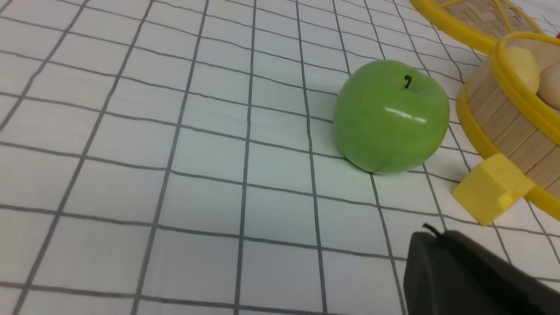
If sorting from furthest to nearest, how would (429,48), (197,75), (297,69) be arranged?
1. (429,48)
2. (297,69)
3. (197,75)

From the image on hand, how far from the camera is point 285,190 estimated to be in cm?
25.4

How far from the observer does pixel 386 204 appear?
10.83 inches

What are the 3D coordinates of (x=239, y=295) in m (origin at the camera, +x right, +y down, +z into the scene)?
(-0.021, 0.068, 0.200)

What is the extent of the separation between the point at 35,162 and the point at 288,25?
0.884ft

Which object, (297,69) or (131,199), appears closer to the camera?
(131,199)

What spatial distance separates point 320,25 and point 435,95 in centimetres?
19.8

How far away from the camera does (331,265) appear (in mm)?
228

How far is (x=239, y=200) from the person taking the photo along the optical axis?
9.40 inches

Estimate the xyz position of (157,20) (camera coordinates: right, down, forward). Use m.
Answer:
(-0.105, -0.120, 0.336)

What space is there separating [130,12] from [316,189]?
21.9 cm

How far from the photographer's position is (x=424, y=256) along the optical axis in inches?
3.94

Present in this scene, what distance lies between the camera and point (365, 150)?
26.5 centimetres

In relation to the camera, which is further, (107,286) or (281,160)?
(281,160)

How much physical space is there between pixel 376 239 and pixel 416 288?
0.492ft

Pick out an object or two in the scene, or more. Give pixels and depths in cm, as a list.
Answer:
- basket (503, 124): 33.2 cm
- green apple (390, 115): 24.7 cm

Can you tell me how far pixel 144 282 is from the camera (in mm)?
191

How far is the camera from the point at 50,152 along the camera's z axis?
0.727ft
